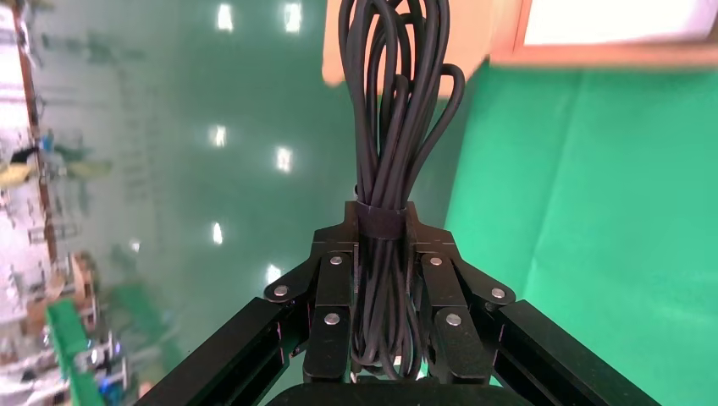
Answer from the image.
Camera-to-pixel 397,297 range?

I'd say 0.154 m.

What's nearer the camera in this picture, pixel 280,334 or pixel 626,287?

Pixel 280,334 is in front.

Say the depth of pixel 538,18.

0.365 m.

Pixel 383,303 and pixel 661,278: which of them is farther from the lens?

Pixel 661,278 is farther.

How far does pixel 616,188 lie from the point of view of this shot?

Pixel 616,188 sits about 0.349 m away.

